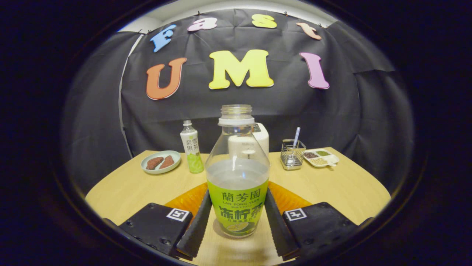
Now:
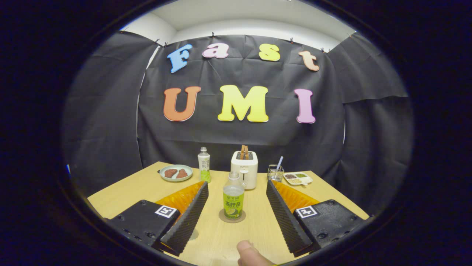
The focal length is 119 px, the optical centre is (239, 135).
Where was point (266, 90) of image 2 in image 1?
[266, 53]
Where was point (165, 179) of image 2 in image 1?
[147, 171]
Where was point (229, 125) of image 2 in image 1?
[224, 93]
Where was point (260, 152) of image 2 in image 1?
[268, 123]
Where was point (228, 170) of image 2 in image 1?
[226, 151]
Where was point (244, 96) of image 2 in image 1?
[240, 59]
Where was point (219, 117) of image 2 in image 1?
[211, 85]
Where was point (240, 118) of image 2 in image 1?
[237, 84]
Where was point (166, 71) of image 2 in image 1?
[148, 52]
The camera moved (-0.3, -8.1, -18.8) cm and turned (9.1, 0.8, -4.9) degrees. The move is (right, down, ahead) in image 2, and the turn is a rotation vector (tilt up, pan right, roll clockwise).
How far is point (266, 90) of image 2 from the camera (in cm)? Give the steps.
Match in image 1: (266, 53)
Lens distortion: too large to triangulate
Depth: about 79.5 cm
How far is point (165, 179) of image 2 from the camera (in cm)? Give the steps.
Match in image 1: (147, 171)
Lens distortion: too large to triangulate
Depth: about 51.5 cm
